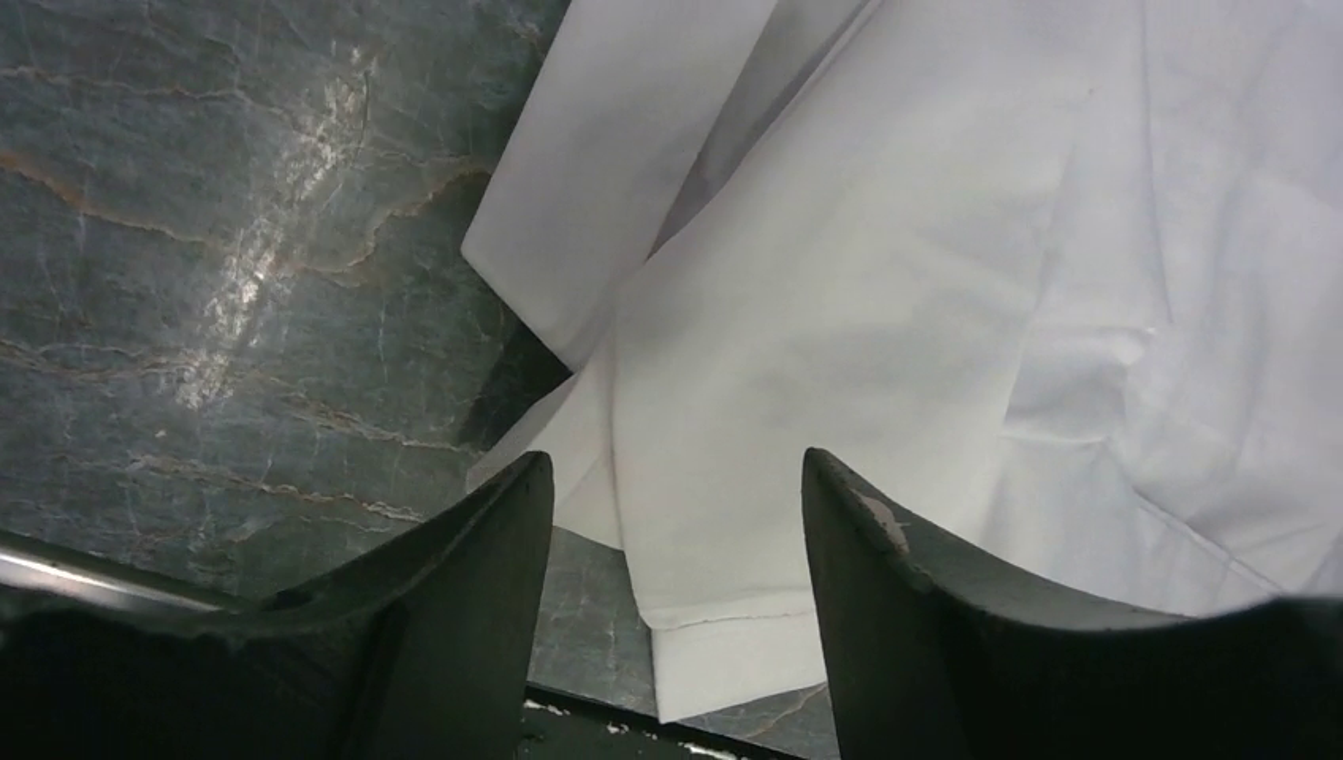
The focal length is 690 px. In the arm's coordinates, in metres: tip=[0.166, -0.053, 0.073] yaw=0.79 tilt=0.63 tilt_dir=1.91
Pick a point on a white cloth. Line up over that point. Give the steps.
White cloth: pixel (995, 288)
Spot straight below the gripper: (632, 410)
Error right in the picture ~ 0.121 m
Error up in the picture ~ 0.024 m
Picture right, in the arm's axes = (cos(yaw), sin(yaw)) = (cos(0.79), sin(0.79)) = (0.704, 0.710)
Picture up, in the arm's axes = (-sin(yaw), cos(yaw)) = (-0.710, 0.704)
Move = error right * picture right + error up * picture up = 0.121 * (0.704, 0.710) + 0.024 * (-0.710, 0.704) = (0.068, 0.103) m
Goal = tip + move = (0.166, -0.053) + (0.068, 0.103) = (0.234, 0.050) m
Length of the move = sqrt(0.068**2 + 0.103**2) = 0.123 m
Lined up before moving (within 0.02 m)? 0.123 >= 0.02, so no
